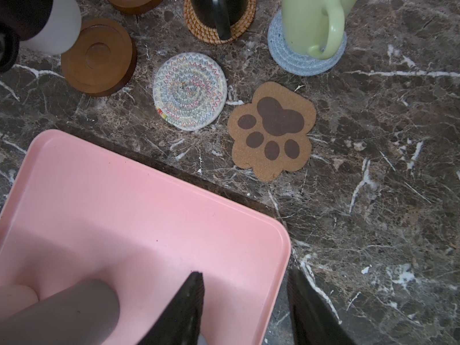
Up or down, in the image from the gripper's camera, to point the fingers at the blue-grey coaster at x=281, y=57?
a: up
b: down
a
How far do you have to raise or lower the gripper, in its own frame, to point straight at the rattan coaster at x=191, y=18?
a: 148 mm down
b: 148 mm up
b
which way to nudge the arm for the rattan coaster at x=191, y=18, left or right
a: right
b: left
b
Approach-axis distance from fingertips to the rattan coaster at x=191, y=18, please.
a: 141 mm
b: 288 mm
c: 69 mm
b
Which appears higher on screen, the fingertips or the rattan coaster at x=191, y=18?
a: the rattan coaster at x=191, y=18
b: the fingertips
a
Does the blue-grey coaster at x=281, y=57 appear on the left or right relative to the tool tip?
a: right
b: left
a
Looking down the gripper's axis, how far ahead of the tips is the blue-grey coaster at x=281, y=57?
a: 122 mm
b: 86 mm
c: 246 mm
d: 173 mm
c
